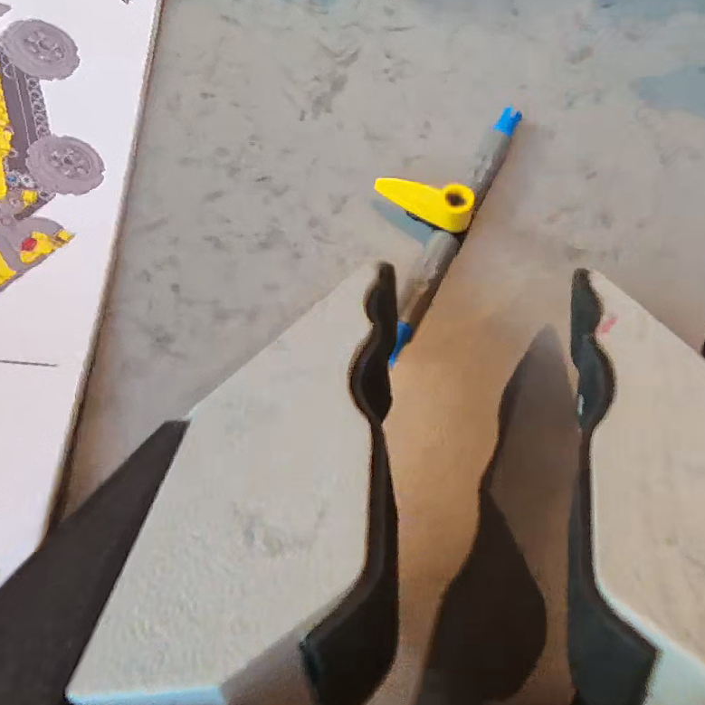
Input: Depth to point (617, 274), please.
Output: 0.17 m.
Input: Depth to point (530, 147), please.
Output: 0.18 m.
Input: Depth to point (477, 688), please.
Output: 0.14 m.
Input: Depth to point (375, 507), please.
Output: 0.08 m.
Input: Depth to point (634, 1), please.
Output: 0.20 m.
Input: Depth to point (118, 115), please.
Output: 0.17 m.
